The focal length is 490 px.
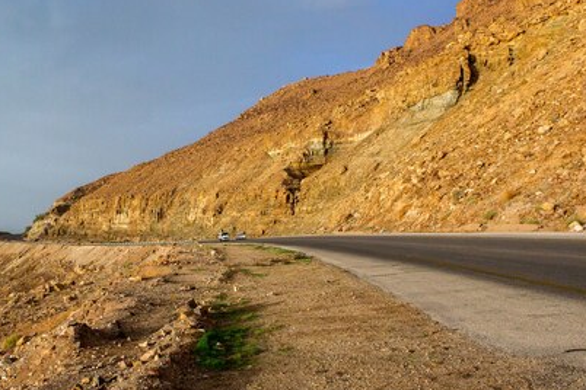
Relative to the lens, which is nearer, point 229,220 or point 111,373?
point 111,373

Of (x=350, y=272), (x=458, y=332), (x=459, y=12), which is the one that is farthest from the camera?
(x=459, y=12)

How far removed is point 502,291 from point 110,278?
17.9m

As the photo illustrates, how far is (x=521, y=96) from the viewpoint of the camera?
3107 cm

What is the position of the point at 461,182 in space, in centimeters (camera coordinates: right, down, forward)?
(984, -75, 2837)

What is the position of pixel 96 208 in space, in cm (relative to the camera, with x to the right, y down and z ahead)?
(-3073, 207, 7745)

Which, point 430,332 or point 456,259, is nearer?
point 430,332

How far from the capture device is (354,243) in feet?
76.2

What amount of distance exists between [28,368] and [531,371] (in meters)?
6.19

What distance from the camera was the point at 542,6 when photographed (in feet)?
130

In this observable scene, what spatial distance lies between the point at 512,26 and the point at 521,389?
141 feet

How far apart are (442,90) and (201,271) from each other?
33516 mm

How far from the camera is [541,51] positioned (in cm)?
3493

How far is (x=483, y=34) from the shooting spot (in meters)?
43.8

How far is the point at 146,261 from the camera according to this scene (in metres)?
25.1

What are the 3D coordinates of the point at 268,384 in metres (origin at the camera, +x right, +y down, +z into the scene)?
(-0.23, 1.82, 4.82)

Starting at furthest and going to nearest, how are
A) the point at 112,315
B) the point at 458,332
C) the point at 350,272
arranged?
1. the point at 350,272
2. the point at 112,315
3. the point at 458,332

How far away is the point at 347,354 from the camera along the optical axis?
553 centimetres

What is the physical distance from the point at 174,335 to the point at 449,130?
108 ft

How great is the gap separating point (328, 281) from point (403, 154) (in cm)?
3001

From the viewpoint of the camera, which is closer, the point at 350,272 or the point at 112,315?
the point at 112,315

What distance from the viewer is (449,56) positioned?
4444 centimetres

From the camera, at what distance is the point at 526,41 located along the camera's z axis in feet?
125
